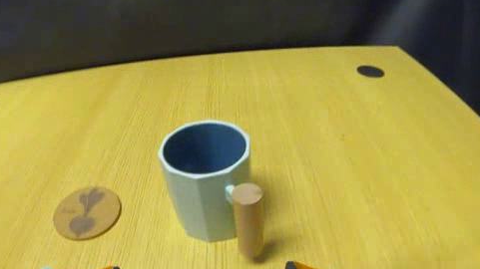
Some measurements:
How broad is the pale blue cup?
Answer:
Just about 6.5 cm.
what depth is the pale blue cup at
Answer:
That's 30.6 cm.
From the round coaster at column 87, row 213, how far is the pale blue cup at column 203, row 153?
Answer:
About 15.3 cm apart.
Give me the range from the camera to the wooden handle at column 246, row 193.
Answer:
It's 21.4 cm away.
